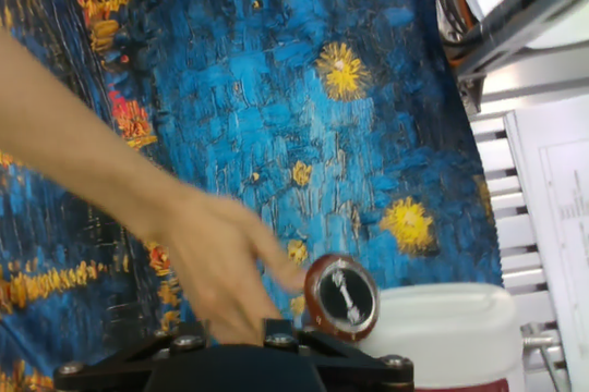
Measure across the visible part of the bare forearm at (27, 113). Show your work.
True size: about 5.6 cm
Edge pixels: (4, 149), (52, 76)
Apparent size = sqrt((52 - 4)^2 + (149 - 76)^2) = 87 px
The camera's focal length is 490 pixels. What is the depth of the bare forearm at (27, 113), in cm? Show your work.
Depth = focal length * true size / apparent size = 490 * 5.6 / 87 = 31.5 cm
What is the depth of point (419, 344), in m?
0.385
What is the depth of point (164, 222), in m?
0.334
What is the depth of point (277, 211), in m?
0.515
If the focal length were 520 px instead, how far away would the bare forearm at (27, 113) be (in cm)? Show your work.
Depth = focal length * true size / apparent size = 520 * 5.6 / 87 = 33.5 cm
